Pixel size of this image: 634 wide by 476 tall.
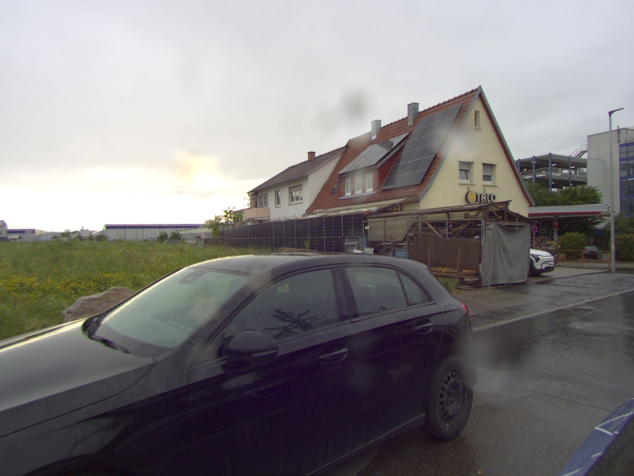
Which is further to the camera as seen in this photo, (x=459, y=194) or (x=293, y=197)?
(x=293, y=197)

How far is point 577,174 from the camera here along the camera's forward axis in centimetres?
6716

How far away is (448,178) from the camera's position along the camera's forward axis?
20798 millimetres

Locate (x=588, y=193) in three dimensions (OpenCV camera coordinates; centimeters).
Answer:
(3732, -594, 5672)

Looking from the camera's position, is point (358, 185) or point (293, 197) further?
point (293, 197)

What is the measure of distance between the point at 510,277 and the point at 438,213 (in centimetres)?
310

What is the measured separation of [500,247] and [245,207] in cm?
2907

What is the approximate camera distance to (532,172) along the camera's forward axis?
6716 centimetres

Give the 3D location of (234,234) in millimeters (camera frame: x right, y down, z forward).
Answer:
(-7460, -314, 35162)

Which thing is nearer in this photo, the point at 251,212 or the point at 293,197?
the point at 293,197

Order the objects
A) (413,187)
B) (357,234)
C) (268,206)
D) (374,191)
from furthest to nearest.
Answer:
(268,206), (374,191), (413,187), (357,234)

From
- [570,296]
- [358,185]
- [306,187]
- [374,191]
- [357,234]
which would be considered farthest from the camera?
[306,187]

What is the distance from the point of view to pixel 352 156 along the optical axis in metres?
29.6

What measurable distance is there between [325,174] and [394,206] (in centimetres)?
1272

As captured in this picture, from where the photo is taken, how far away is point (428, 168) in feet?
66.6

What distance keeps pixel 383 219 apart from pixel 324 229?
4820 mm

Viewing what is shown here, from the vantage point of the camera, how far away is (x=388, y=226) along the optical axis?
1670cm

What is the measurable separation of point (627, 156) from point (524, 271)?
71884 millimetres

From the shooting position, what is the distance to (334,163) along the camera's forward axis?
1214 inches

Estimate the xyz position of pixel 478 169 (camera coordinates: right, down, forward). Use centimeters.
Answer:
(860, -350, 2151)

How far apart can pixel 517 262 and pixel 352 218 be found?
739 cm

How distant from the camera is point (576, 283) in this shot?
47.0 feet

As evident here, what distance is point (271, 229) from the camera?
27.5 meters
